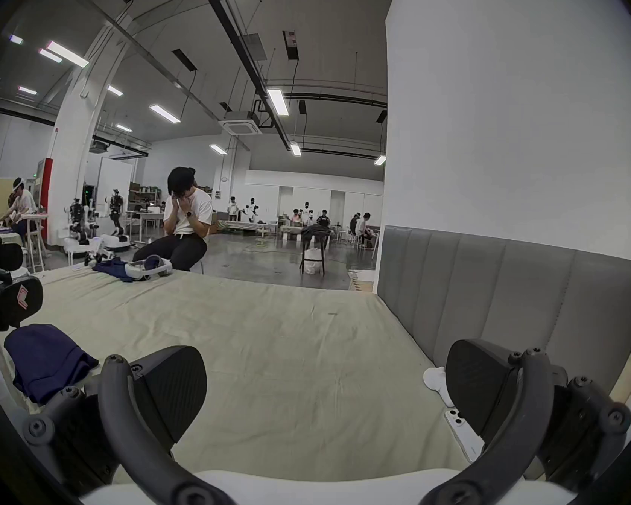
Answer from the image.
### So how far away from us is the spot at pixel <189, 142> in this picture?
7.30 m

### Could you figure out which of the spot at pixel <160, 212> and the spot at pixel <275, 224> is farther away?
the spot at pixel <275, 224>

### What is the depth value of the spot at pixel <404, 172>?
1.09 m

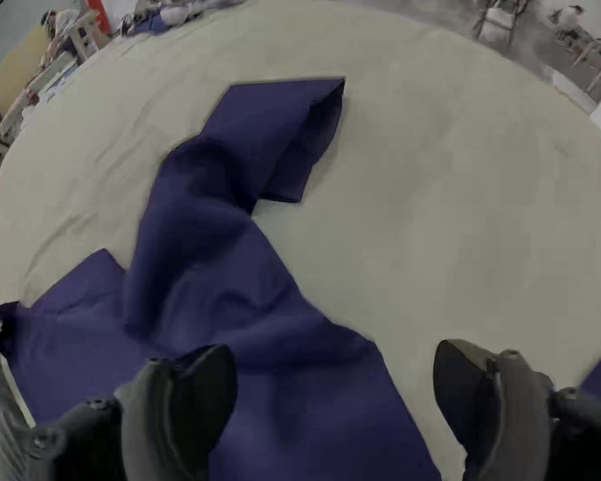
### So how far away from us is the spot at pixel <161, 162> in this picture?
0.25 m

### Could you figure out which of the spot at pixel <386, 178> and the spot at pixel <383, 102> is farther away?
the spot at pixel <383, 102>

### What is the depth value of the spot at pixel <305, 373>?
0.16 m

